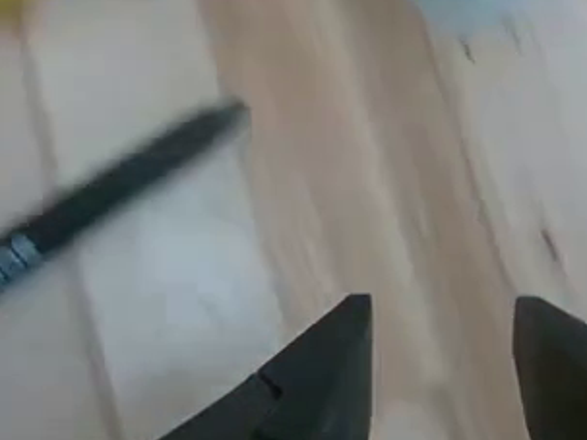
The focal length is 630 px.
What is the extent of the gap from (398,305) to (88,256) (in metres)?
0.083

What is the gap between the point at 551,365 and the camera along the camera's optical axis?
3.29 inches

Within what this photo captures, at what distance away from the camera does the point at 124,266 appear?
0.156 meters

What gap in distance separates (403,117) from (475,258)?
51 millimetres

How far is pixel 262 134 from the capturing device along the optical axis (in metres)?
0.179

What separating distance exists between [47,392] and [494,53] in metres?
0.179

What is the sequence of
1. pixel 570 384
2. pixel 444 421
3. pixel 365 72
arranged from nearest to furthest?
pixel 570 384 → pixel 444 421 → pixel 365 72

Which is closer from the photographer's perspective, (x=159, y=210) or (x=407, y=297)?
(x=159, y=210)

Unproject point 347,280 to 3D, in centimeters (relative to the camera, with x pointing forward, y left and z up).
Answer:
(17.7, -1.6, -1.7)

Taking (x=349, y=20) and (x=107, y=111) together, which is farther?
(x=349, y=20)

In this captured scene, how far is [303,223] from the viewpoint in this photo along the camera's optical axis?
0.176 meters

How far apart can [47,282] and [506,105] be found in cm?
15.8

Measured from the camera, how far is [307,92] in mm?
188

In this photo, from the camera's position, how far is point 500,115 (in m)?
0.217

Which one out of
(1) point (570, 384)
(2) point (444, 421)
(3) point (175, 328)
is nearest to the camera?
(1) point (570, 384)

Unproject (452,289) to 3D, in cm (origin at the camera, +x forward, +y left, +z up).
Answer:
(19.0, -4.9, -2.1)

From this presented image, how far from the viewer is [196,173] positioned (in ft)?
0.554

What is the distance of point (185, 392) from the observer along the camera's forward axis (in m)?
0.153

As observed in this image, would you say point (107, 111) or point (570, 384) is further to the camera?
point (107, 111)

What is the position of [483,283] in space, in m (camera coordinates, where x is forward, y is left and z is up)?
(0.195, -0.060, -0.020)

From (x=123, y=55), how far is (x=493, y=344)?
5.29 inches

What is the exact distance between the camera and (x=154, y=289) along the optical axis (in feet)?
0.516

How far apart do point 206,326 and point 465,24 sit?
12.5 centimetres
